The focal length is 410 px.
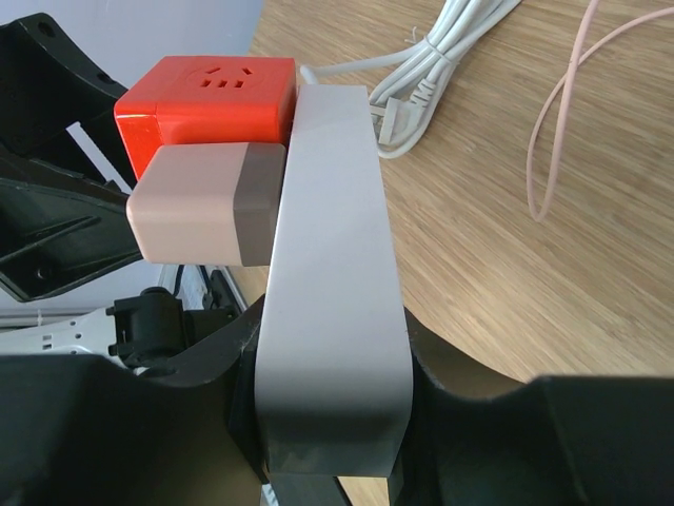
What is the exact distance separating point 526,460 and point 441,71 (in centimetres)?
30.7

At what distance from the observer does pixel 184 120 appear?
142 mm

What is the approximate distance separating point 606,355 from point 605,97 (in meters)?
0.14

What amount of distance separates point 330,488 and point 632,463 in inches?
16.57

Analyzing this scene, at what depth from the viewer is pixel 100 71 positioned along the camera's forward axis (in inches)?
8.48

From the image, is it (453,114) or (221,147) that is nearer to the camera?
(221,147)

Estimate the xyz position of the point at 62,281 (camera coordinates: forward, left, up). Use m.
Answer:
(0.186, 0.126, -0.014)

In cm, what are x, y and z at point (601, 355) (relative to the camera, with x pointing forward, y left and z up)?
(22.7, -14.6, -5.7)

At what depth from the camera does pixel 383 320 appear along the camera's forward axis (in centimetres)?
9.1

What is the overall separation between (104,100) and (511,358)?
281 mm

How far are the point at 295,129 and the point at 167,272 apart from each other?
736 mm

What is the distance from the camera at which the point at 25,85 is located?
0.659 ft

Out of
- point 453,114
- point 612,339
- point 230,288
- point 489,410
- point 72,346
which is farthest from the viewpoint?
point 230,288

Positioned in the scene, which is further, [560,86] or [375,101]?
[375,101]

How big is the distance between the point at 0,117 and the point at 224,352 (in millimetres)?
188

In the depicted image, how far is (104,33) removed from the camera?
548 mm

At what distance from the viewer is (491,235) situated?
282mm

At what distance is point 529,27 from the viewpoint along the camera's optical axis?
269mm

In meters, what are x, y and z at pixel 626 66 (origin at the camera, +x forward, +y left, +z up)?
(0.225, -0.159, 0.102)

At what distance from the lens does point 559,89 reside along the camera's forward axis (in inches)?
9.91

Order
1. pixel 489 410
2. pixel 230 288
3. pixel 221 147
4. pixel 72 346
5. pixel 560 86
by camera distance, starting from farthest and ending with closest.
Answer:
1. pixel 230 288
2. pixel 72 346
3. pixel 560 86
4. pixel 221 147
5. pixel 489 410

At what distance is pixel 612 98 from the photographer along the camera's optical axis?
0.753 feet
